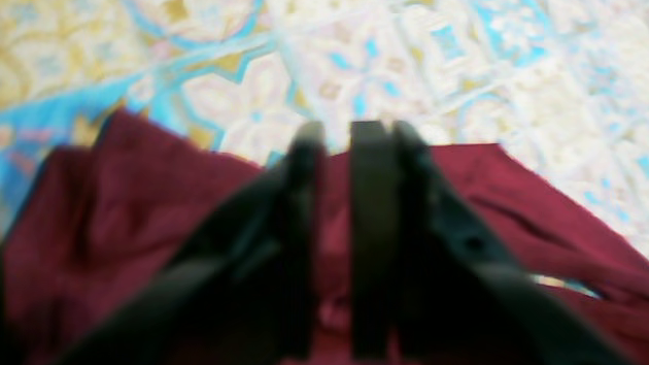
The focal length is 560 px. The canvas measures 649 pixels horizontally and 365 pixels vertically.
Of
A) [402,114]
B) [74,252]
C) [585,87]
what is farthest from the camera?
[585,87]

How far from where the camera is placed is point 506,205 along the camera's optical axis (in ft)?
1.288

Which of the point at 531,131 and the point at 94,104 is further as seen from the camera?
the point at 531,131

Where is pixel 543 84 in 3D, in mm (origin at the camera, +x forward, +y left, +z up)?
(468, -187, 84)

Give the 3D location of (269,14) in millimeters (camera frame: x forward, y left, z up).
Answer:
(351, 34, 104)

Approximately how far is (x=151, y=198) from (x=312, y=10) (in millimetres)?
175

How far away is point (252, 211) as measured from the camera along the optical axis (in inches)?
3.65

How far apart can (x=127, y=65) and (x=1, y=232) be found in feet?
0.338

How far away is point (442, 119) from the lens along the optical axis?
39.8 cm

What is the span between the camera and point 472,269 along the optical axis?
0.078 m

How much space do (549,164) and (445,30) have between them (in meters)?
0.136

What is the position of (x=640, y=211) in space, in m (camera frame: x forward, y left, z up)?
(0.486, -0.284, -0.026)

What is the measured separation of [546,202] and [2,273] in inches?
13.87

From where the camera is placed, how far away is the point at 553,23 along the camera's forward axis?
0.501 meters

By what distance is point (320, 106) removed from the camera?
1.145 ft

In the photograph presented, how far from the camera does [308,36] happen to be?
0.360 metres

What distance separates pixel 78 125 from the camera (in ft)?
0.909

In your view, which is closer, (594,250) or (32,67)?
(32,67)

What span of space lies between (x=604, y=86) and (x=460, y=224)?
499 millimetres

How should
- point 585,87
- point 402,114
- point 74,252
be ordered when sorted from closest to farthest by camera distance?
point 74,252 < point 402,114 < point 585,87

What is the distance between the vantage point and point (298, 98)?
1.123 ft

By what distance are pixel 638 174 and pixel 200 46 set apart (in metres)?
0.408

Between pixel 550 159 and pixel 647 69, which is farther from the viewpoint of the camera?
pixel 647 69
